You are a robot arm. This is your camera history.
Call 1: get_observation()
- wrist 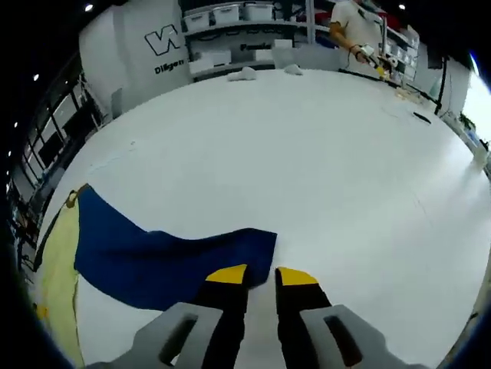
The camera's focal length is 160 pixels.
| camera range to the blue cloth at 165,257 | 14 cm |
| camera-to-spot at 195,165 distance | 22 cm |
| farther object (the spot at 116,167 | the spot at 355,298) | The spot at 116,167 |
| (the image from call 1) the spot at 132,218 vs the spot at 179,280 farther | The spot at 132,218 |
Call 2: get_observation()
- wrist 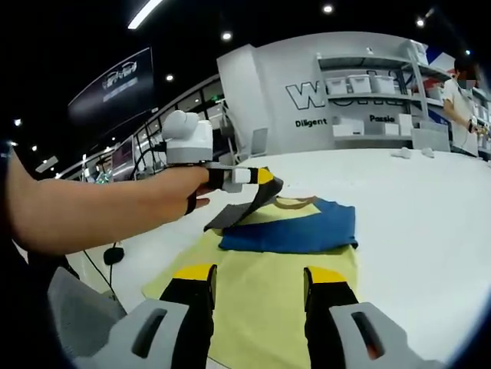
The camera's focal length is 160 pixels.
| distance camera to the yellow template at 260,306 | 19 cm |
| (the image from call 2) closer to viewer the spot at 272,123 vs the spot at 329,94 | The spot at 329,94 |
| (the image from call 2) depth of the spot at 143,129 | 475 cm |
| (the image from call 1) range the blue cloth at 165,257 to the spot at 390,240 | 23 cm |
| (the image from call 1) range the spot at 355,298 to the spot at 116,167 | 45 cm |
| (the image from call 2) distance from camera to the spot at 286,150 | 277 cm |
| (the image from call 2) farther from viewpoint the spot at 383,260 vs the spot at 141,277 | The spot at 141,277 |
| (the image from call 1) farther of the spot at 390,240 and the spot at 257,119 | The spot at 257,119 |
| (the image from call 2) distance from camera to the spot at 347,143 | 215 cm |
